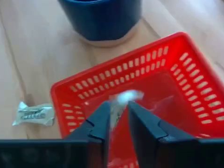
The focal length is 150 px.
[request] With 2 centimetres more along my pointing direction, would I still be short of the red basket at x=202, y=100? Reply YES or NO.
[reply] YES
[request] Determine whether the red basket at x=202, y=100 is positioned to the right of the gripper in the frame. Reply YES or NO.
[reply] YES
